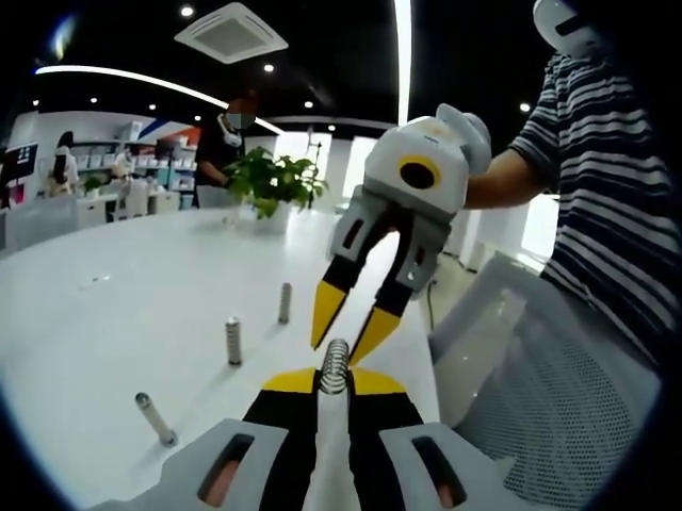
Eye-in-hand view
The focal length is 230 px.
Q1. If I'm looking through this camera, how far away is the surface at (493, 340)?
A1. 234 mm

Q2. How far is the surface at (325, 230) from where the picture was taken?
A2. 1075 mm

Q3. Report the depth value at the surface at (403, 86).
A3. 2201 mm

Q4. In terms of distance from the camera, by what margin does the surface at (253, 325) exceed the surface at (423, 259)?
A4. 120 mm

Q5. Checking: how far is the surface at (342, 396) from my camera right now?
A5. 197 mm

